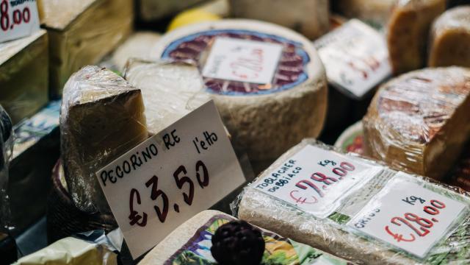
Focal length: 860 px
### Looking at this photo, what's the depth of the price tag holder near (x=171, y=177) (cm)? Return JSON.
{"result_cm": 64.5}

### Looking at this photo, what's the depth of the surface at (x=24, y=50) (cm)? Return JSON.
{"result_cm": 73.0}

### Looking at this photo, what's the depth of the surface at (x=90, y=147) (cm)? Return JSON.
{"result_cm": 61.5}

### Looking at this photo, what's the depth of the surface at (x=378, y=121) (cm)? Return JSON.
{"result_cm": 74.8}

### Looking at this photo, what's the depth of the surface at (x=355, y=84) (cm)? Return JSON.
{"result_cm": 91.6}

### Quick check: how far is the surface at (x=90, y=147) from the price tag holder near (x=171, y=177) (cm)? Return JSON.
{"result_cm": 6.8}

